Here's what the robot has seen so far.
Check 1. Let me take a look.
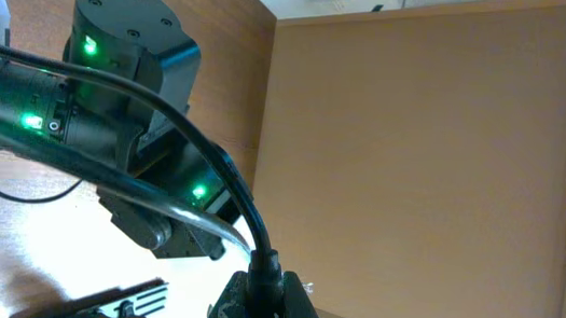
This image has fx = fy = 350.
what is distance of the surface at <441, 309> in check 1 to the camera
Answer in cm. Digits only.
80.7

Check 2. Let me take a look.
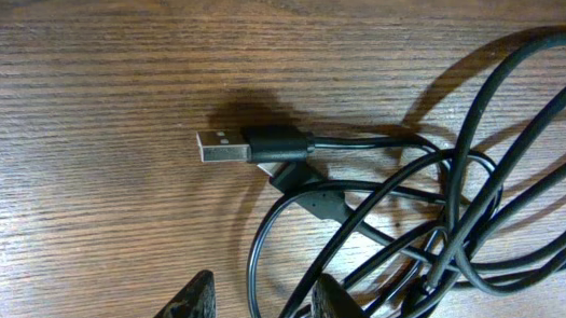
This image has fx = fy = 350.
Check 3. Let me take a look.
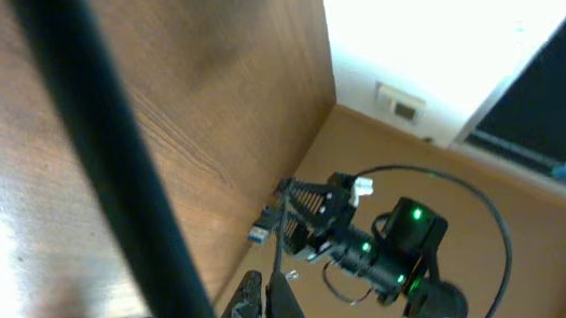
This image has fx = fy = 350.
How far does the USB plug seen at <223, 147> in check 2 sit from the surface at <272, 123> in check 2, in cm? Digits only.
1.8

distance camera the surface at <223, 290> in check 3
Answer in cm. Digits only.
103.3

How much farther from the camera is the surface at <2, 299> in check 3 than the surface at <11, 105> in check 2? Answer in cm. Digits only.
27.8

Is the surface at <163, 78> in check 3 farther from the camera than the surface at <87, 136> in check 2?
yes

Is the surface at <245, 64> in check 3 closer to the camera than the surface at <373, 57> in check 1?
yes

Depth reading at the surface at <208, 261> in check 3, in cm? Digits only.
82.6

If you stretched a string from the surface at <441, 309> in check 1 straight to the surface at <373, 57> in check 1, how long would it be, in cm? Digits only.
64.9

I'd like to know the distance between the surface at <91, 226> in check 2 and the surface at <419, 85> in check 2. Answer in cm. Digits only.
11.3

